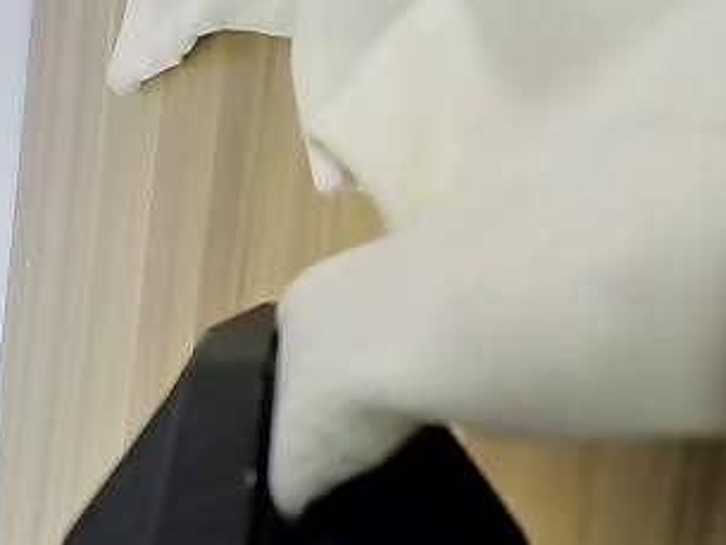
[request] Less than 10 in between the lens and the surface at column 5, row 113? Answer yes or no.
[reply] no
[request] Less than 5.1 in between the lens and the surface at column 232, row 94? Answer yes or no.
[reply] no
[request] Less than 7 in between the lens and the surface at column 705, row 193? Answer yes or no.
[reply] yes
[request] Less than 10 in between the lens and the surface at column 320, row 53? Answer yes or no.
[reply] yes
[request] Less than 1 in between the lens and the surface at column 282, row 353? Answer yes or no.
[reply] no
[request] Less than 40 in between the lens and the surface at column 36, row 79? Answer yes or no.
[reply] yes
[request] Checking: how far is the surface at column 189, row 401 from my camera right now?
[reply] It's about 2.7 in away.
